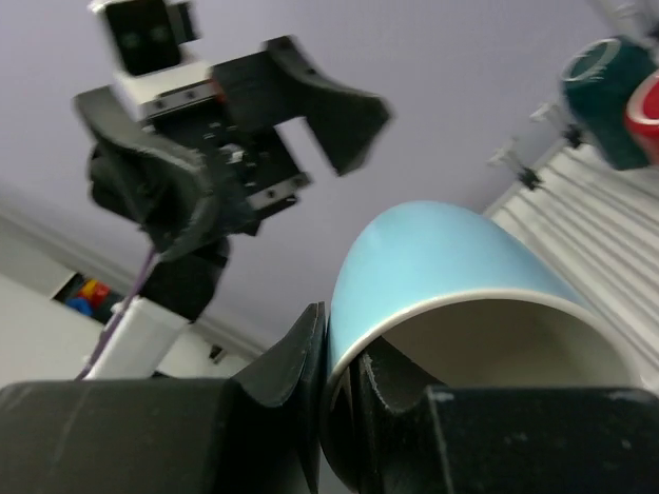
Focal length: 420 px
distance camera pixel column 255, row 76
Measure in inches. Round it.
11 in.
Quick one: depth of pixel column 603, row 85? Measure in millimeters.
354 mm.
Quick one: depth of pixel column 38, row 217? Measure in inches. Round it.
27 in.
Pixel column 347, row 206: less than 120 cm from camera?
Yes.
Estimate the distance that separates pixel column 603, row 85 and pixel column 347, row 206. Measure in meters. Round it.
0.39 m.
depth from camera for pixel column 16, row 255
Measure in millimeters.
2772 mm.
